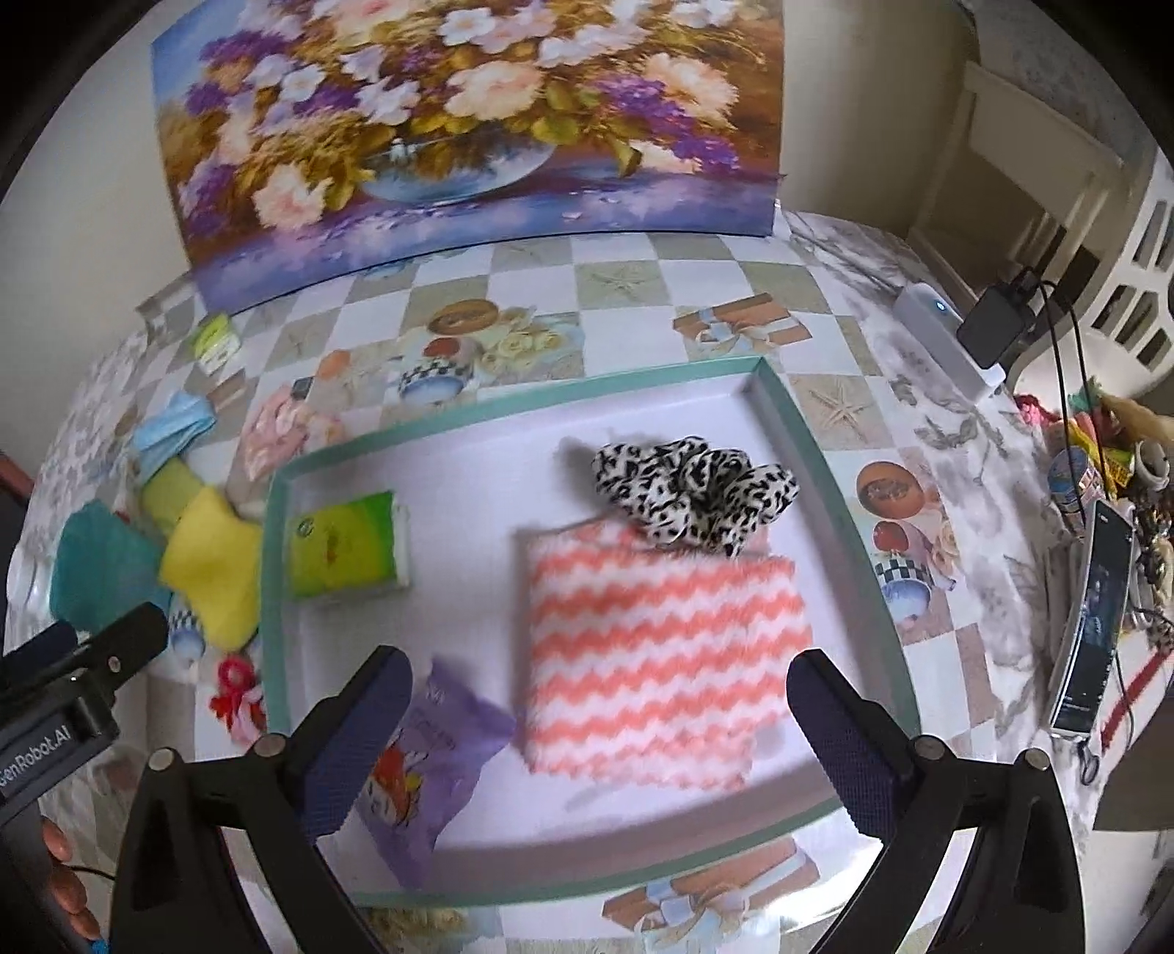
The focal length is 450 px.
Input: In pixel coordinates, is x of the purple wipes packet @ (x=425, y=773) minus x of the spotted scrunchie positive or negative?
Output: Negative
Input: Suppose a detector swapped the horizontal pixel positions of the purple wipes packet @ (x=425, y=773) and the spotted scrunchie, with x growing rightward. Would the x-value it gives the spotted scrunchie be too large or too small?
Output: Too small
